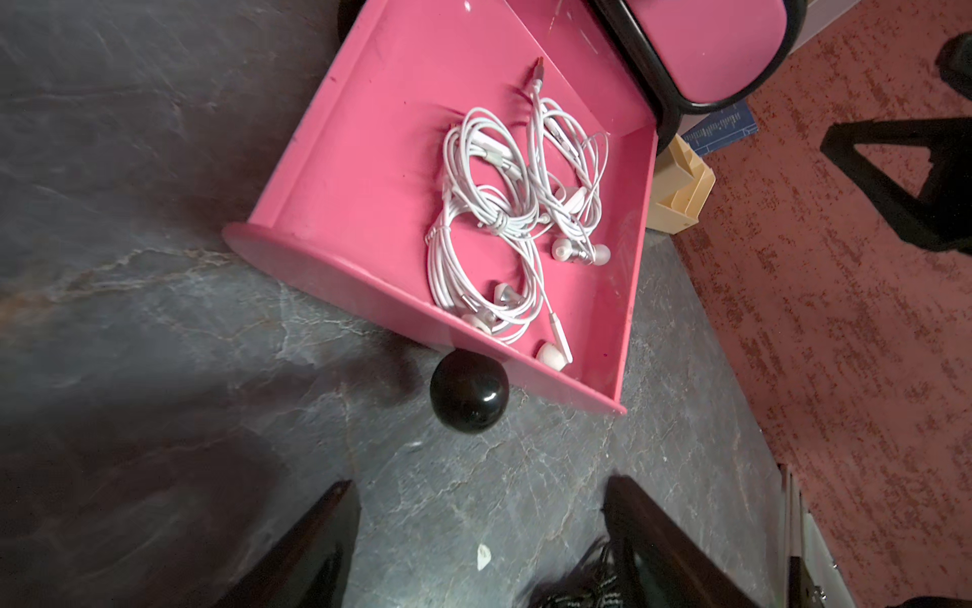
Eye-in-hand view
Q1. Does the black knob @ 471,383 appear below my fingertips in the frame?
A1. nope

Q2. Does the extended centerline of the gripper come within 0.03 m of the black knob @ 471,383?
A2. yep

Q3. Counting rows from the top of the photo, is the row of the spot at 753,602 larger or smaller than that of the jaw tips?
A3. larger

